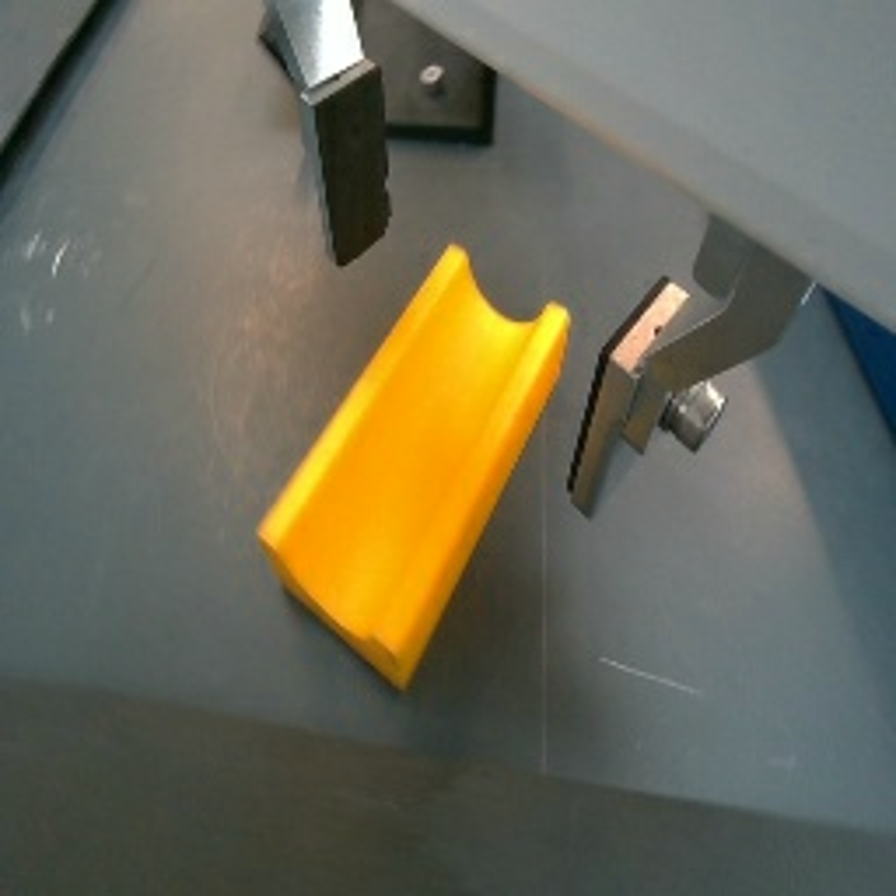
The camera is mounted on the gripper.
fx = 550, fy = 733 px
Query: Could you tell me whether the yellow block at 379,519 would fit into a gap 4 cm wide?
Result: no
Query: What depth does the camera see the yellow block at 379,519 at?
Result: 16.3 cm
